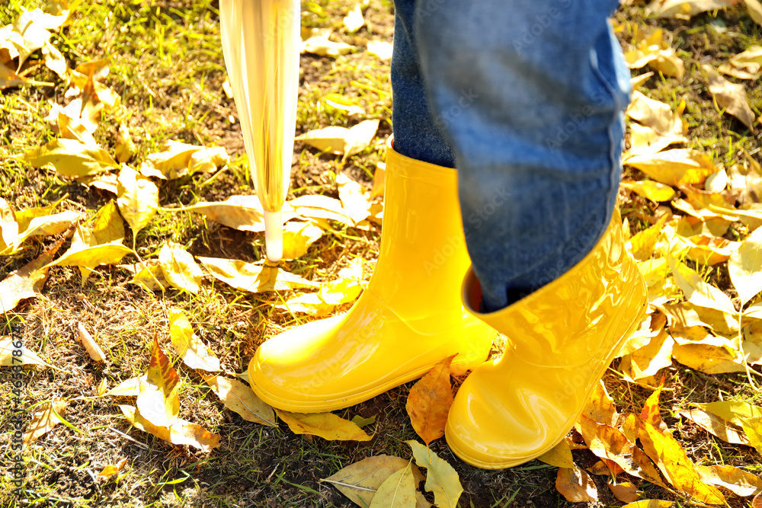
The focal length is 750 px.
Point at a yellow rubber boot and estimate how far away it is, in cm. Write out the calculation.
Pixel: (385, 308)
Endpoints: (305, 411), (456, 178)
Apparent size = sqrt((456 - 305)^2 + (411 - 178)^2) = 278 px
Actual size ≈ 26.5 cm
Distance from the camera = focal length * actual size / apparent size = 750 * 26.5 / 278 = 71.5 cm
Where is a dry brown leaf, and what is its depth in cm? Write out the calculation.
Pixel: (253, 276)
Endpoints: (201, 263), (318, 286)
Apparent size = sqrt((318 - 201)^2 + (286 - 263)^2) = 119 px
Actual size ≈ 13.2 cm
Distance from the camera = focal length * actual size / apparent size = 750 * 13.2 / 119 = 83.2 cm
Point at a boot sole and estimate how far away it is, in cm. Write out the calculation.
Pixel: (359, 396)
Endpoints: (263, 400), (482, 362)
Apparent size = sqrt((482 - 263)^2 + (400 - 362)^2) = 222 px
Actual size ≈ 21.4 cm
Distance from the camera = focal length * actual size / apparent size = 750 * 21.4 / 222 = 72.3 cm
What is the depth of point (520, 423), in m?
0.675
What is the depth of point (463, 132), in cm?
48.7
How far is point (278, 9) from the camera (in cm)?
63.2
